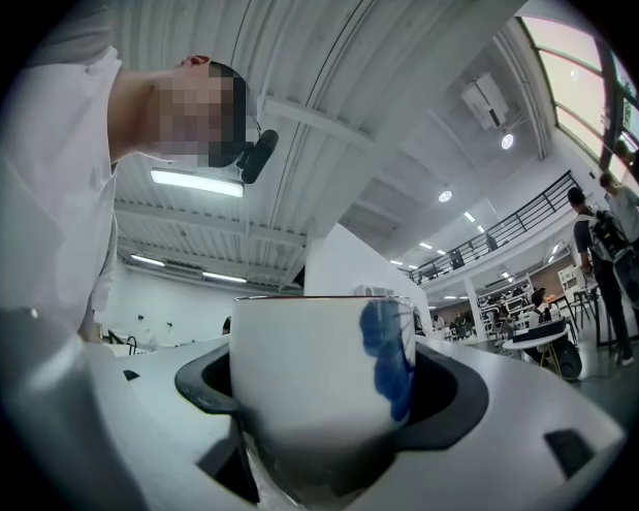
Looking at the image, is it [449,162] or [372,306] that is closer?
[372,306]

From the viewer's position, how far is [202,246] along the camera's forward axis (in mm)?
3132

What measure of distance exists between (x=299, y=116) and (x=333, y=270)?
2.197 meters

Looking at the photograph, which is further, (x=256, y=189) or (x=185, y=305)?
(x=185, y=305)

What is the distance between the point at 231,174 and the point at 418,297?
4556 millimetres

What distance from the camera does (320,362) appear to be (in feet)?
0.185

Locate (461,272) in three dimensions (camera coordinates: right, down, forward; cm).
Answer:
(456.0, 52.1, 391.5)

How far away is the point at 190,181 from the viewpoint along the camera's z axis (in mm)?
1311

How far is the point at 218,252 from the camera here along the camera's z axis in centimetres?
337.1

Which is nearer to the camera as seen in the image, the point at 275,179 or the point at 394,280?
the point at 275,179

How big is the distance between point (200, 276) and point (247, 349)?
5.372 metres

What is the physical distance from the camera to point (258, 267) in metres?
3.957

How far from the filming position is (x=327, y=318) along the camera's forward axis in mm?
60

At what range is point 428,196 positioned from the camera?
398.0cm

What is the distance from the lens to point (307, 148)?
146.9cm

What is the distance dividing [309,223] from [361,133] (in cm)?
159.2

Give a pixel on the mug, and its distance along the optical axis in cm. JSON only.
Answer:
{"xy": [323, 384], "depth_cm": 5.5}

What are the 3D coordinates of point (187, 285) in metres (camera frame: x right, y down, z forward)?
(-4.193, 0.935, 4.068)
